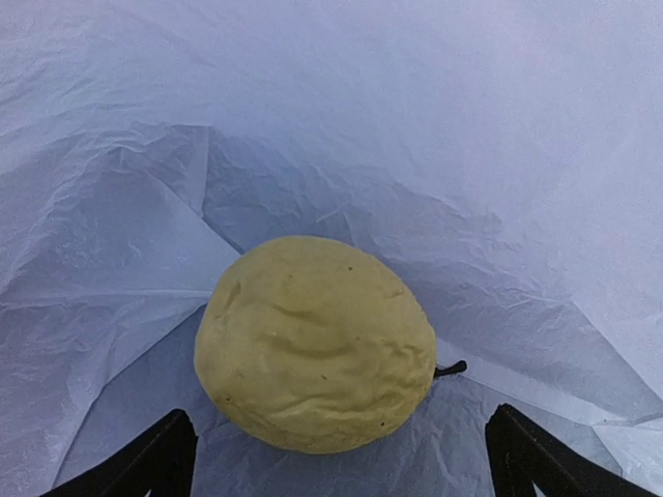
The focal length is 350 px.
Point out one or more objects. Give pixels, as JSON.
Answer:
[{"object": "wrinkled yellow fruit", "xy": [316, 342]}]

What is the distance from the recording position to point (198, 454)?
11.5cm

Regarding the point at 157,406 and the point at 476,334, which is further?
the point at 476,334

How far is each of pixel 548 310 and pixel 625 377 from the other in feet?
0.216

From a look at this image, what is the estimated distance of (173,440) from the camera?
79mm

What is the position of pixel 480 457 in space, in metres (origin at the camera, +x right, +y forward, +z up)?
(0.059, 0.118, -0.087)

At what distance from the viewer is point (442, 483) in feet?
0.370

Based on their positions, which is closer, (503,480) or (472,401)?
(503,480)

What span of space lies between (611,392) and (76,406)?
0.260 m

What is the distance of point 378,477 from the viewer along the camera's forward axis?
0.377 feet

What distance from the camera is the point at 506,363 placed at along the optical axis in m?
0.148

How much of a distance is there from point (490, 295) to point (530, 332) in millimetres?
29

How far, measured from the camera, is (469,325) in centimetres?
15.2

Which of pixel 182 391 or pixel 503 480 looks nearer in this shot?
pixel 503 480

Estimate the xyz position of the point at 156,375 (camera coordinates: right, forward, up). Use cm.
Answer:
(-7.7, 13.1, -5.6)

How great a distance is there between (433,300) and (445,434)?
61mm

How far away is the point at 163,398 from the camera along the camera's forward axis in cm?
12.6

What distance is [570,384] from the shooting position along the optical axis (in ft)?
0.448
